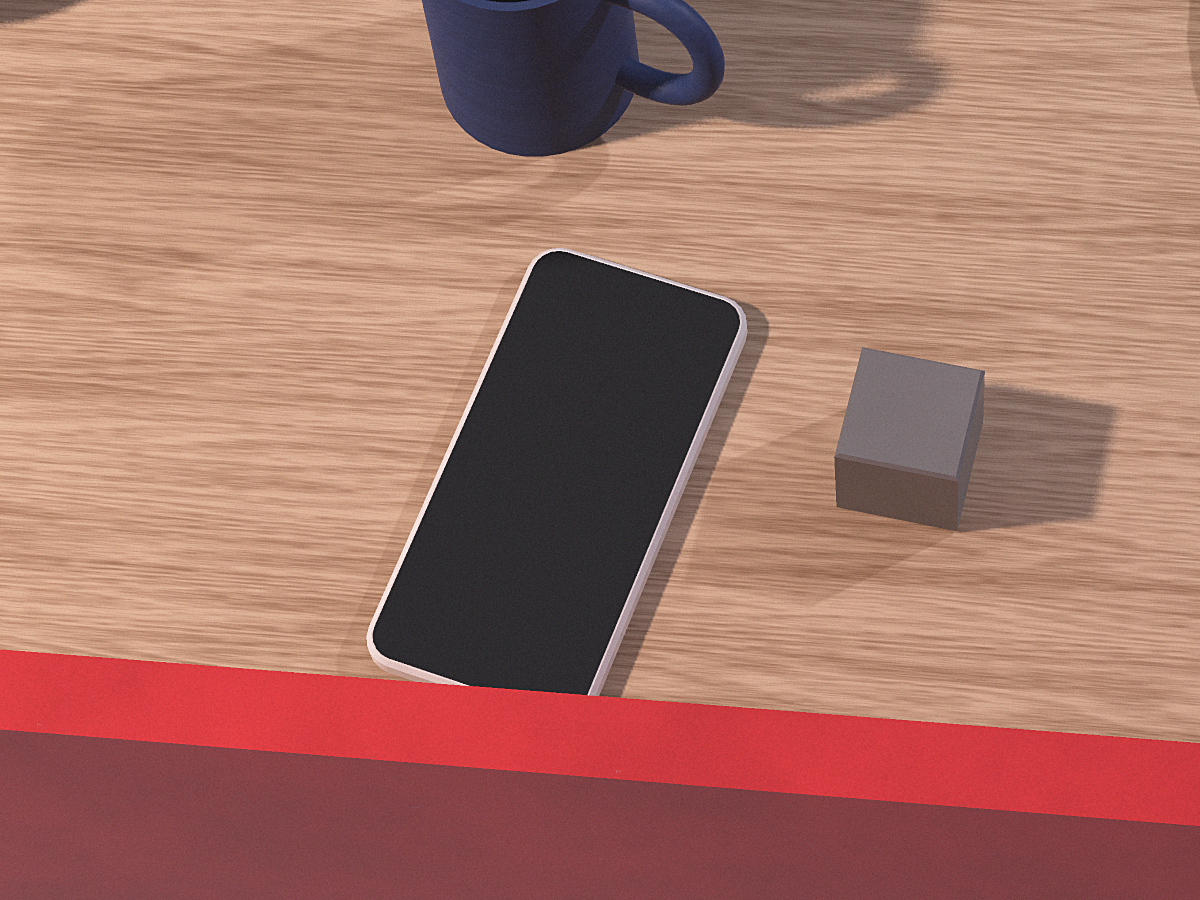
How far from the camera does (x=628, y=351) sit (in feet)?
3.866

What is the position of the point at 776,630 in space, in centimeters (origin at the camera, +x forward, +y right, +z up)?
(114.3, 5.3, -5.4)

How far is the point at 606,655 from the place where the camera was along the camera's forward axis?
3.724ft

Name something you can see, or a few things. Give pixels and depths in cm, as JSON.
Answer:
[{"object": "mug", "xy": [559, 67], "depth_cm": 117.5}]

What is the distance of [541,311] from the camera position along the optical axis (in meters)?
1.187

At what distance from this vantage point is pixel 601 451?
1.164 meters

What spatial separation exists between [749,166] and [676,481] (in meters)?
0.117

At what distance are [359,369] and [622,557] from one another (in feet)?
0.359

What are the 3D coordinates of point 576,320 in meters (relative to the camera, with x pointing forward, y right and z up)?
(1.184, -0.007, 0.040)

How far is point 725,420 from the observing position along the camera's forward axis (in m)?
1.175

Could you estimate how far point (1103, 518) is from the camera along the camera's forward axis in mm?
1151

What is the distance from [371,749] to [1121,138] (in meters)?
0.428

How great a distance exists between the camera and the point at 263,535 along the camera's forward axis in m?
1.170

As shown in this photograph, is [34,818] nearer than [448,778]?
No

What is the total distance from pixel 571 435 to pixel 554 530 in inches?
1.27

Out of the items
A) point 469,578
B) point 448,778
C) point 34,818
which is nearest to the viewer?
point 448,778

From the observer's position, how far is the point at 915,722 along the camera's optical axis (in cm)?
87.2
